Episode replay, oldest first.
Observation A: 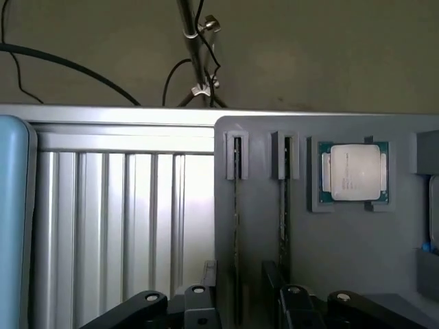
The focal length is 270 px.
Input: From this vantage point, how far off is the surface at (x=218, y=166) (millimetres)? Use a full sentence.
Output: Seen from the camera, the surface at (x=218, y=166) lies at a depth of 213 millimeters.
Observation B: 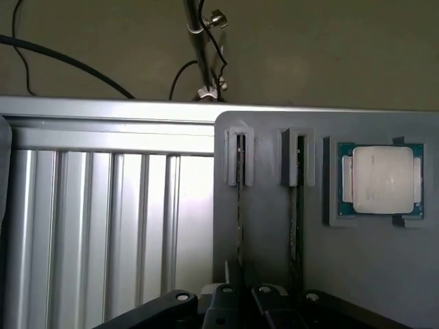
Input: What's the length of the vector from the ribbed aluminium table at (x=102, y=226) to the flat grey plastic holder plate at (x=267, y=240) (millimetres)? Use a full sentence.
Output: The real-world distance between the ribbed aluminium table at (x=102, y=226) and the flat grey plastic holder plate at (x=267, y=240) is approximately 116 millimeters.
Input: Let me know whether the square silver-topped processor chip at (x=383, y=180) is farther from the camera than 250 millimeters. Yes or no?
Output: No
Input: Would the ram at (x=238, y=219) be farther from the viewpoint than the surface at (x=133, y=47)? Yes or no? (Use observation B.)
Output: No
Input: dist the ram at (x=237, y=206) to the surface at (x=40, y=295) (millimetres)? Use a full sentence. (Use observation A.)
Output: The ram at (x=237, y=206) and the surface at (x=40, y=295) are 174 millimeters apart.
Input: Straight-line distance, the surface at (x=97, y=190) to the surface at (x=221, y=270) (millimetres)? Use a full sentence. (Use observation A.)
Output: The straight-line distance between the surface at (x=97, y=190) and the surface at (x=221, y=270) is 119 millimeters.
